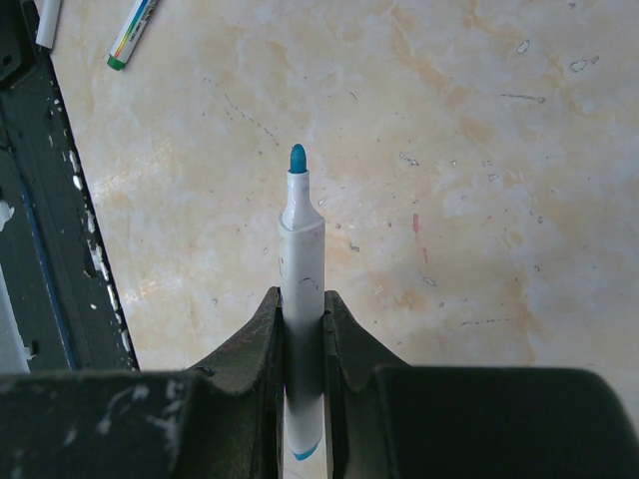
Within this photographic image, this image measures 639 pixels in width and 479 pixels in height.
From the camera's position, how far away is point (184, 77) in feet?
0.812

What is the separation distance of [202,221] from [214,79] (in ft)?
0.289

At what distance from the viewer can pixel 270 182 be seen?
0.230 m

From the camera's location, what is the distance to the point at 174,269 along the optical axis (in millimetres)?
265

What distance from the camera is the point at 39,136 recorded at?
12.01 inches

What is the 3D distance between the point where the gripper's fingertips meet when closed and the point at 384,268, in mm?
70

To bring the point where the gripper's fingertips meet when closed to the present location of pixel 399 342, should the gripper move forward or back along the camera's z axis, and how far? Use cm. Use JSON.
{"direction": "forward", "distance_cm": 5.9}

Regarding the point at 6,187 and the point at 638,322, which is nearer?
the point at 638,322

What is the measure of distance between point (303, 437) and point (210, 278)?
0.489 ft

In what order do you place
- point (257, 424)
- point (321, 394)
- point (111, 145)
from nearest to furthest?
point (257, 424) → point (321, 394) → point (111, 145)

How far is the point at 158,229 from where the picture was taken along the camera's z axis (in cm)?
26.8

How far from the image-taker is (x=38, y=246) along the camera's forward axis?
312 millimetres

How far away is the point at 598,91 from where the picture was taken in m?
0.164

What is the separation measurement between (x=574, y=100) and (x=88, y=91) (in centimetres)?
30.6

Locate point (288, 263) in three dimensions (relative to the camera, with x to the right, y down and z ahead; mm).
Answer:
(-8, 6, 105)

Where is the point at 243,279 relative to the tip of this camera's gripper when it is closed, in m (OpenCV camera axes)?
(-0.044, 0.003, 0.094)

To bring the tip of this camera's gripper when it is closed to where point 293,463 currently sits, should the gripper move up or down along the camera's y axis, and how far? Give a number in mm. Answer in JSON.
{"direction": "down", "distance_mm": 117}

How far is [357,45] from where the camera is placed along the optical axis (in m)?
0.202

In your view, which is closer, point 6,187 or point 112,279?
point 112,279

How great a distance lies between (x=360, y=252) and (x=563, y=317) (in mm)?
100

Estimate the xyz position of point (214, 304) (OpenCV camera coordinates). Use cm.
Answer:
(-6.8, 4.0, 25.4)

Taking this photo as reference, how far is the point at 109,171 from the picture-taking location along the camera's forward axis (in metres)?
0.281

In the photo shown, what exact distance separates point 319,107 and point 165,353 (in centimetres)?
19.8

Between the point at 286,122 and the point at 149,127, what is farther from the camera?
the point at 149,127

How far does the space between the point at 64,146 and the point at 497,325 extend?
322mm

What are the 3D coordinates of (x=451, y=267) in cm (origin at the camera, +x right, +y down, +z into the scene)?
(6.6, 1.2, 19.4)

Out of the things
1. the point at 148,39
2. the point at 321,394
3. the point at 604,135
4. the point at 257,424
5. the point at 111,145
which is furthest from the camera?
the point at 111,145
